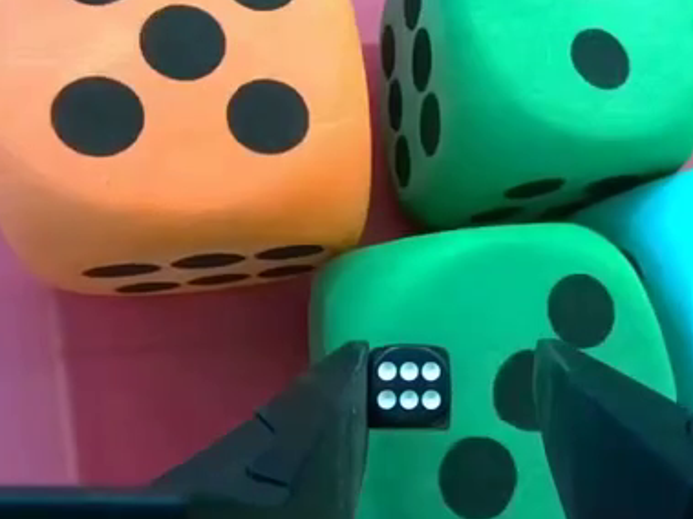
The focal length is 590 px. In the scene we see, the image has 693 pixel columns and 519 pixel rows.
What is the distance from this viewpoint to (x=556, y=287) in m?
0.130

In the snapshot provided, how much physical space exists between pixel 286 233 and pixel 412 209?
0.071 m

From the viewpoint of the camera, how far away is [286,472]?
0.061 metres

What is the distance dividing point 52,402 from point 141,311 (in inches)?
1.44

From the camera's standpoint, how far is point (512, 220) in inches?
7.13

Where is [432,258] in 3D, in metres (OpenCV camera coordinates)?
(0.019, 0.000, 0.128)

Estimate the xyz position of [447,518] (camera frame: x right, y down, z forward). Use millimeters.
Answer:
(21, 52, 118)

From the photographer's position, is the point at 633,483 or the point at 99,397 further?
the point at 99,397

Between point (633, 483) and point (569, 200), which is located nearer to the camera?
point (633, 483)

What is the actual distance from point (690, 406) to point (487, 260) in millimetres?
67

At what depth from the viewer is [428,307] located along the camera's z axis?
125 millimetres

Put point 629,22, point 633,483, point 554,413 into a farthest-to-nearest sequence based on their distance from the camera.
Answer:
point 629,22
point 554,413
point 633,483

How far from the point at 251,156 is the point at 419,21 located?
0.236 feet

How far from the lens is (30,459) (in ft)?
0.599

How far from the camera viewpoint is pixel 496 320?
127 millimetres

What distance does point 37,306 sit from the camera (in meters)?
0.190

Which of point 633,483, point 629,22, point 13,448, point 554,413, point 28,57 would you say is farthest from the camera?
point 13,448

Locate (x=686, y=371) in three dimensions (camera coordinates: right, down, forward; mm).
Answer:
(84, 28, 139)

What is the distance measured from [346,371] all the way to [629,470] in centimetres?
4.1

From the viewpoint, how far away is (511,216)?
17.8 cm

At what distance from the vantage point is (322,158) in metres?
0.129

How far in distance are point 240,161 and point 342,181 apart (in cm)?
2.3

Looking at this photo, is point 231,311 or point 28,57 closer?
point 28,57
